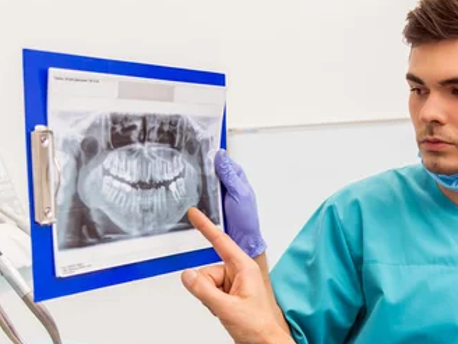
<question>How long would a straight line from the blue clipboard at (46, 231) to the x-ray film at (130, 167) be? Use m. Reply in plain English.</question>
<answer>The blue clipboard at (46, 231) and the x-ray film at (130, 167) sit about 0.134 m from each other.</answer>
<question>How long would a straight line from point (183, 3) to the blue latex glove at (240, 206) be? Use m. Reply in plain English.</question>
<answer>Point (183, 3) and the blue latex glove at (240, 206) sit about 0.528 m from each other.</answer>
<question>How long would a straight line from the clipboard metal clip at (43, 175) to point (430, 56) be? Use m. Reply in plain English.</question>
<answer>The clipboard metal clip at (43, 175) and point (430, 56) sit about 0.570 m from each other.</answer>
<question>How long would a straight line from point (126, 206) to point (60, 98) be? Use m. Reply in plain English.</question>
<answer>Point (126, 206) and point (60, 98) sit about 0.156 m from each other.</answer>
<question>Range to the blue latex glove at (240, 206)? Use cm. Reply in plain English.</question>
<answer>The blue latex glove at (240, 206) has a depth from the camera of 133.3 cm.</answer>
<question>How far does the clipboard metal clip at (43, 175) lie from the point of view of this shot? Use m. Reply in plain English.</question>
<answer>The depth of the clipboard metal clip at (43, 175) is 1.122 m.</answer>
